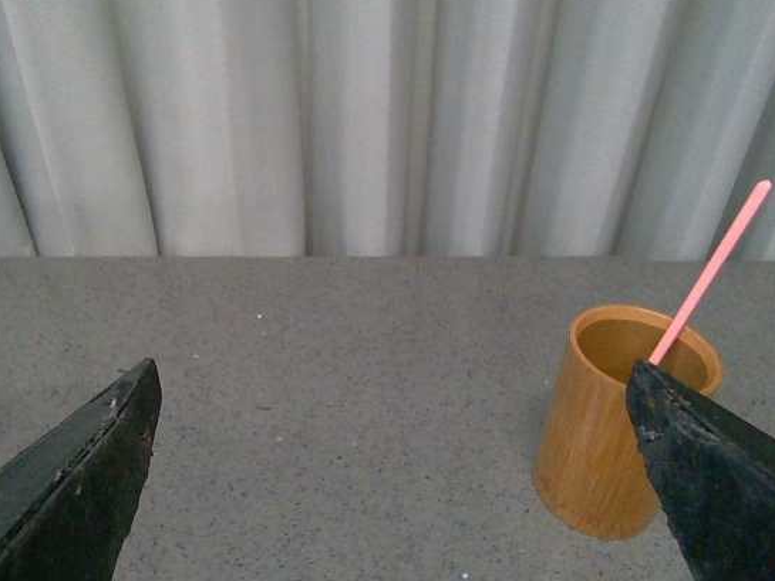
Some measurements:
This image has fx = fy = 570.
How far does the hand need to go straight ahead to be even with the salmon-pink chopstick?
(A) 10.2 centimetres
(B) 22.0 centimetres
B
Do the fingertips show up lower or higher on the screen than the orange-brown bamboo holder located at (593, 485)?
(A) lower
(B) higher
B
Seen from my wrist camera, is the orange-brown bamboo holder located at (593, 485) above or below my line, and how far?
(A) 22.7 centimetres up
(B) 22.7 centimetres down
B
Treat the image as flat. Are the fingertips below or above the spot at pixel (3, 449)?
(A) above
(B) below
A
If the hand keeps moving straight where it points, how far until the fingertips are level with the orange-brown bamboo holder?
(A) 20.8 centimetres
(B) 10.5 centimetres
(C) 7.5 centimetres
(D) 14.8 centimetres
D
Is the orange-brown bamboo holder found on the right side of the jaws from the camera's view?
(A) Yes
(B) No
A
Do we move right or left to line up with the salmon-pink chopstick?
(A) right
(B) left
A
